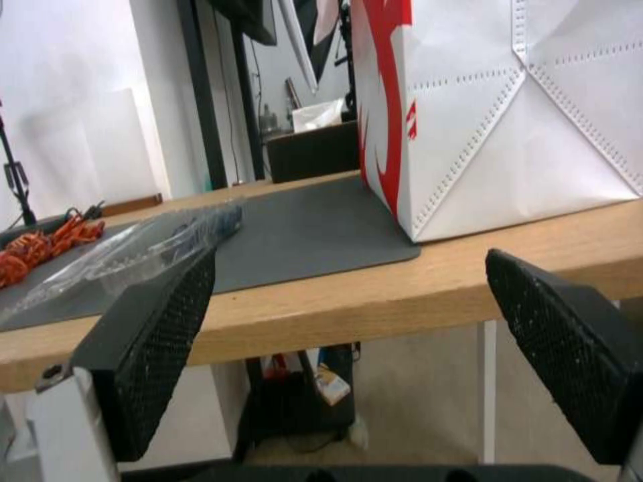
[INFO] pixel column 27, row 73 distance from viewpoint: 85.3 cm.
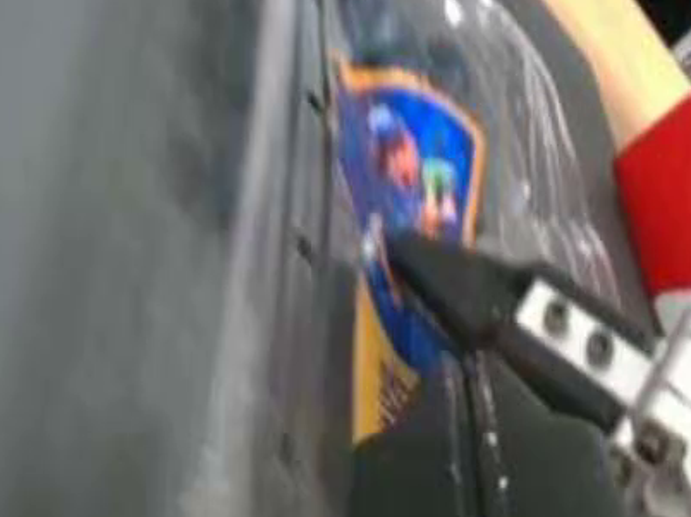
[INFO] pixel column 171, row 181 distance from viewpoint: 17.9 cm.
